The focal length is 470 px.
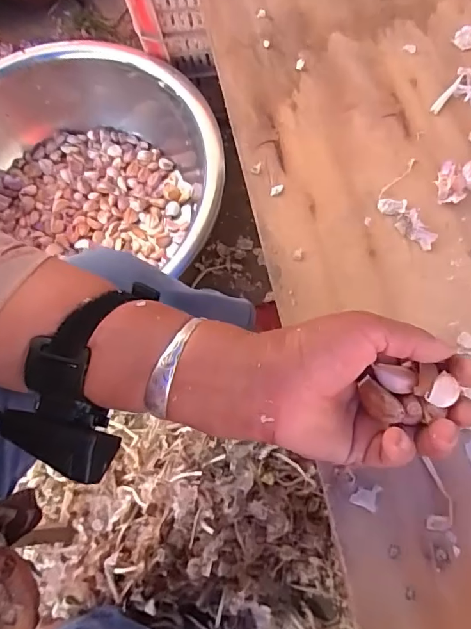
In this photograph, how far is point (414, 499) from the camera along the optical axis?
32.1 centimetres

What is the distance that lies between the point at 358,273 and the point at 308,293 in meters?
0.043

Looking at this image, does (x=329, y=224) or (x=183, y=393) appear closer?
(x=183, y=393)

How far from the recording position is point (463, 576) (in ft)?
1.014

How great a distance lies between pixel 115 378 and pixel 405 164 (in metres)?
0.286

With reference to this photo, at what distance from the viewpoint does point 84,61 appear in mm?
757

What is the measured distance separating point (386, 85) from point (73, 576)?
70.9 centimetres

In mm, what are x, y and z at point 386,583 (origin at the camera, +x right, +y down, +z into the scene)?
(97, 171, 311)

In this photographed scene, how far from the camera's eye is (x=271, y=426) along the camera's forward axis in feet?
0.860

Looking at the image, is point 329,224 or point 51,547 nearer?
point 329,224

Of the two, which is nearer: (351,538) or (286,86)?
(351,538)

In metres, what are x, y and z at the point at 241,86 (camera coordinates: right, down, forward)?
(0.006, -0.209, 0.413)

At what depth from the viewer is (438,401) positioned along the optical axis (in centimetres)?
26.6

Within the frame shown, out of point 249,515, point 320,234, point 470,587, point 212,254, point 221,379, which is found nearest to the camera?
point 221,379

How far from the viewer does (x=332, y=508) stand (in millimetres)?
324

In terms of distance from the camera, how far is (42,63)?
0.749 meters

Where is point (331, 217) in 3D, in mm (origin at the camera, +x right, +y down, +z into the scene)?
(80, -80, 375)

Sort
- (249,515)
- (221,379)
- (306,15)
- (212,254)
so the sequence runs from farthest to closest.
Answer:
(212,254), (249,515), (306,15), (221,379)

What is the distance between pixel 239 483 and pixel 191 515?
7.4 cm

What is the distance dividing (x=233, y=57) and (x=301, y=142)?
110mm

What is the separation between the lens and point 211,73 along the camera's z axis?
774 mm

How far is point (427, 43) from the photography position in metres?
0.411

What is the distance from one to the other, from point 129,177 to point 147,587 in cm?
63.9
